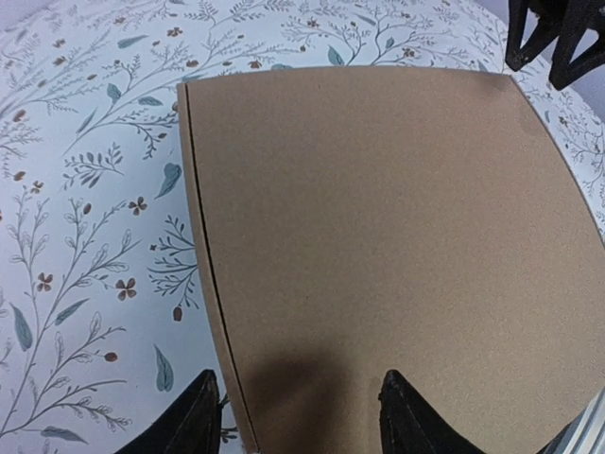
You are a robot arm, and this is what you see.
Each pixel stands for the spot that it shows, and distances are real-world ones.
| est. distance the spot at pixel x=357, y=117 to the spot at pixel x=421, y=343 | 114 millimetres |
| the spot at pixel x=290, y=334 depth from viewpoint | 115 millimetres |
| depth to the spot at pixel x=164, y=140 | 215 millimetres |
